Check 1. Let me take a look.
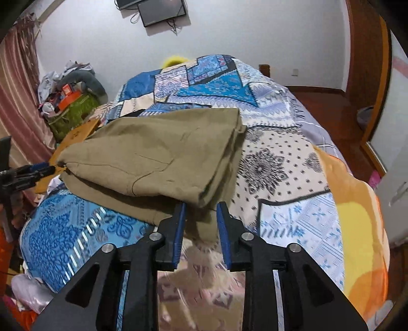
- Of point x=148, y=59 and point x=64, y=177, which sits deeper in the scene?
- point x=148, y=59
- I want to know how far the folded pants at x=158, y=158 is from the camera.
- 206 millimetres
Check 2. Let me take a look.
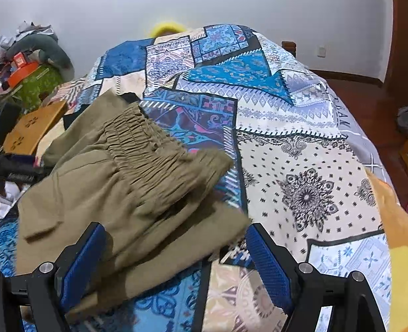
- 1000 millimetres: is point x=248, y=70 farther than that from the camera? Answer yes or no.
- no
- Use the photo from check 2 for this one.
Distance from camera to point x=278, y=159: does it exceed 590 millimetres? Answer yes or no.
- no
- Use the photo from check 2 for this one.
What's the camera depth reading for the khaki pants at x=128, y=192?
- 130 millimetres
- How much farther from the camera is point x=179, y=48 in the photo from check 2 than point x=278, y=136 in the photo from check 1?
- 335 millimetres
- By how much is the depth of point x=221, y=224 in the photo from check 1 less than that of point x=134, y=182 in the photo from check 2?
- 42 millimetres
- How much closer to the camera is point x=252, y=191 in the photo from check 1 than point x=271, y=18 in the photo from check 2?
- 921 millimetres
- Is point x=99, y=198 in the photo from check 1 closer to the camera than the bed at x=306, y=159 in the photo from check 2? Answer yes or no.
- yes
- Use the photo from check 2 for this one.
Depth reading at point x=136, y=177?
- 138 millimetres
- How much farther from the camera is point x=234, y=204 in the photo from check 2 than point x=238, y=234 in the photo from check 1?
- 119 millimetres
